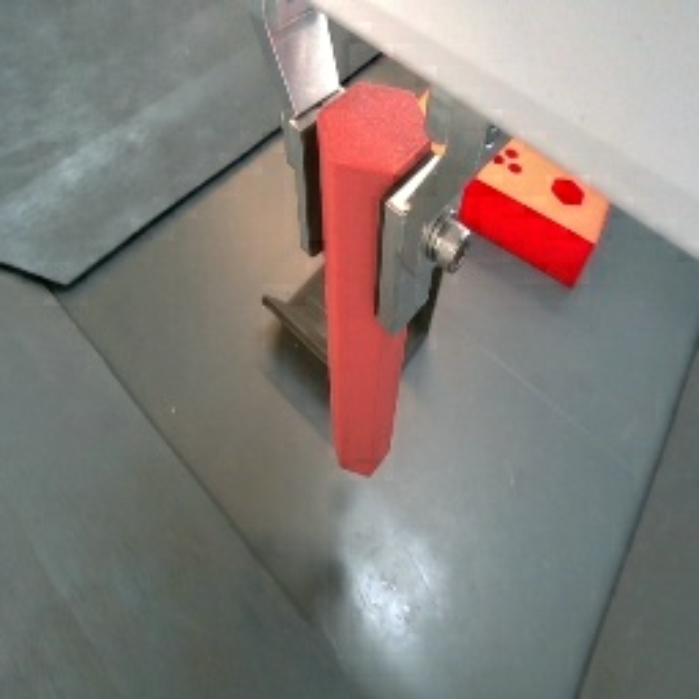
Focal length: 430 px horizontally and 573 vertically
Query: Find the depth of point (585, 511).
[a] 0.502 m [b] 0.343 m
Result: b
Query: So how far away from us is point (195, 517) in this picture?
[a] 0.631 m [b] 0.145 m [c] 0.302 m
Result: c
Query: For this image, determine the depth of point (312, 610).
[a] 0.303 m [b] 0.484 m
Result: a
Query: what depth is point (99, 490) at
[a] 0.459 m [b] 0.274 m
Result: b
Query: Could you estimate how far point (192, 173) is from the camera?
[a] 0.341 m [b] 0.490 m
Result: b
